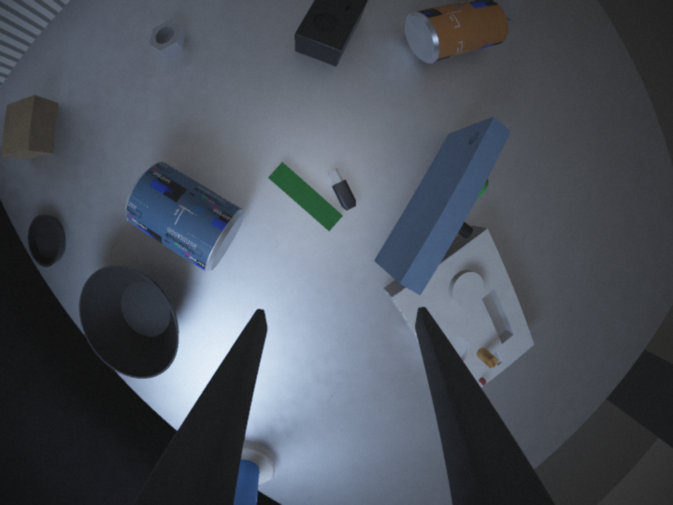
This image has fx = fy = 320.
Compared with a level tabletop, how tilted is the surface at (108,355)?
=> roughly 67°
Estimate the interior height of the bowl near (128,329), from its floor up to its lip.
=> roughly 5.4 cm
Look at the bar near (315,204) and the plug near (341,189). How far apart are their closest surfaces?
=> roughly 0.6 cm
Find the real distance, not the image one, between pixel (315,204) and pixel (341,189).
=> roughly 3.3 cm
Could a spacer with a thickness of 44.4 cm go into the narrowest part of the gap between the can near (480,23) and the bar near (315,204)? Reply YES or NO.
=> NO
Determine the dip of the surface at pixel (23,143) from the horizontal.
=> roughly 2°
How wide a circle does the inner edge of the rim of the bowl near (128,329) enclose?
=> roughly 13.3 cm
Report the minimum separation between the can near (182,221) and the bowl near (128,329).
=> roughly 3.8 cm
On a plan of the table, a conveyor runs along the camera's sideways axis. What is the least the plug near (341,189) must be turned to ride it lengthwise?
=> roughly 63°
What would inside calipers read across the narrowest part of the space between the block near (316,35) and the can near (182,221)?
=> roughly 18.6 cm
